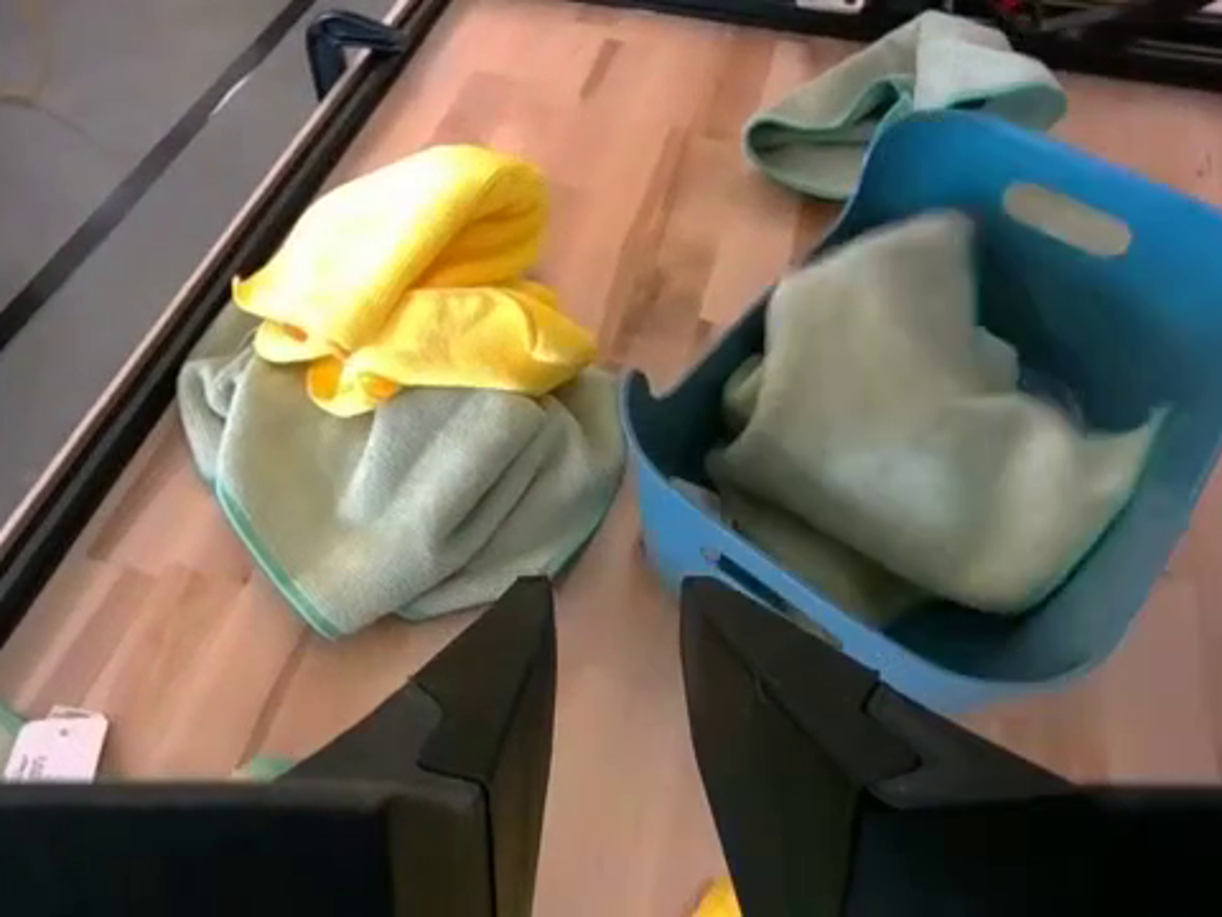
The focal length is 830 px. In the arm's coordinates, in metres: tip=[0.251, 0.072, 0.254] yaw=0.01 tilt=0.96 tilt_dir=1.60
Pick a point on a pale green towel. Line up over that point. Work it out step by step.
Pale green towel: at (897, 449)
Spot straight below the gripper: (593, 901)
Error right in the picture ≈ 0.132 m
Error up in the picture ≈ 0.158 m
Picture right, in the arm's axes = (cos(yaw), sin(yaw)) = (cos(0.01), sin(0.01)) = (1.000, 0.010)
Picture up, in the arm's axes = (-sin(yaw), cos(yaw)) = (-0.010, 1.000)
Move = error right · picture right + error up · picture up = 0.132 · (1.000, 0.010) + 0.158 · (-0.010, 1.000) = (0.130, 0.159) m
New position = tip + move = (0.251, 0.072) + (0.130, 0.159) = (0.381, 0.231) m
Length of the move = √(0.130² + 0.159²) = 0.205 m
Lined up before moving (within 0.02 m)? 0.205 ≥ 0.02, so no
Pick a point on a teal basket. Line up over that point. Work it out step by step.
Teal basket: at (1134, 284)
Spot straight below the gripper: (593, 901)
Error right in the picture ≈ 0.268 m
Error up in the picture ≈ 0.251 m
Picture right, in the arm's axes = (cos(yaw), sin(yaw)) = (cos(0.01), sin(0.01)) = (1.000, 0.010)
Picture up, in the arm's axes = (-sin(yaw), cos(yaw)) = (-0.010, 1.000)
Move = error right · picture right + error up · picture up = 0.268 · (1.000, 0.010) + 0.251 · (-0.010, 1.000) = (0.265, 0.254) m
New position = tip + move = (0.251, 0.072) + (0.265, 0.254) = (0.516, 0.326) m
Length of the move = √(0.265² + 0.254²) = 0.367 m
Lined up before moving (within 0.02 m)? 0.367 ≥ 0.02, so no
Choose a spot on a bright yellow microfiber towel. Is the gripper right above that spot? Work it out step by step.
Bright yellow microfiber towel: at (393, 296)
Spot straight below the gripper: (593, 901)
Error right in the picture ≈ -0.084 m
Error up in the picture ≈ 0.228 m
Picture right, in the arm's axes = (cos(yaw), sin(yaw)) = (cos(0.01), sin(0.01)) = (1.000, 0.010)
Picture up, in the arm's axes = (-sin(yaw), cos(yaw)) = (-0.010, 1.000)
Move = error right · picture right + error up · picture up = -0.084 · (1.000, 0.010) + 0.228 · (-0.010, 1.000) = (-0.086, 0.227) m
New position = tip + move = (0.251, 0.072) + (-0.086, 0.227) = (0.165, 0.299) m
Length of the move = √((-0.086)² + 0.227²) = 0.243 m
Lined up (within 0.02 m)? 0.243 ≥ 0.02, so no
